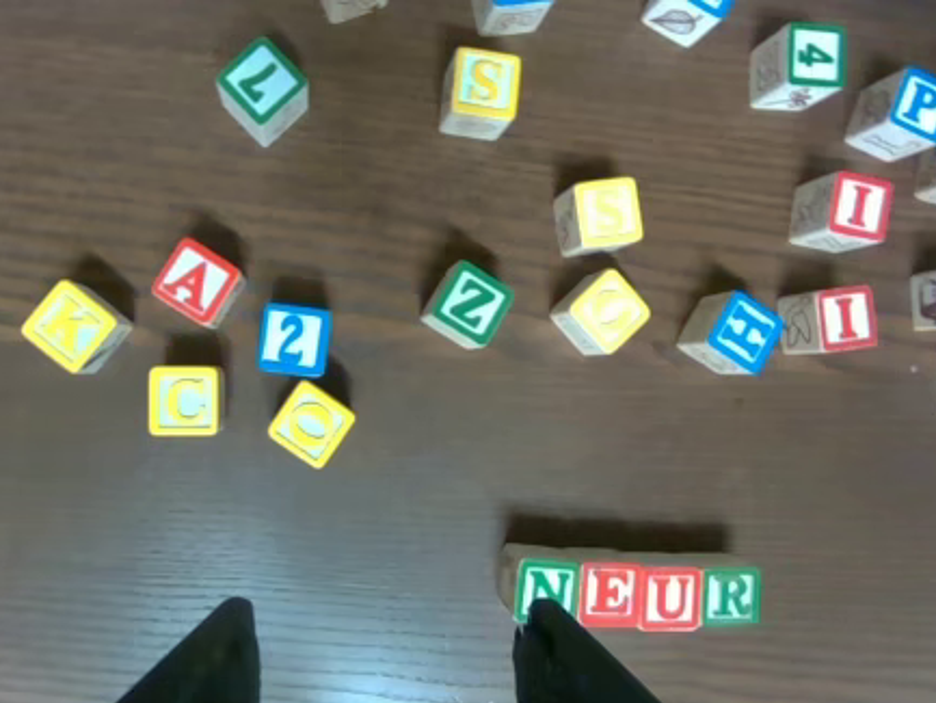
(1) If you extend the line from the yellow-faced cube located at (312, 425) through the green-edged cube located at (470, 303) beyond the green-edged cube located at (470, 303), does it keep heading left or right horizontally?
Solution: right
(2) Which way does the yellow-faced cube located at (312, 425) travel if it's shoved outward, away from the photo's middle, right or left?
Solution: left
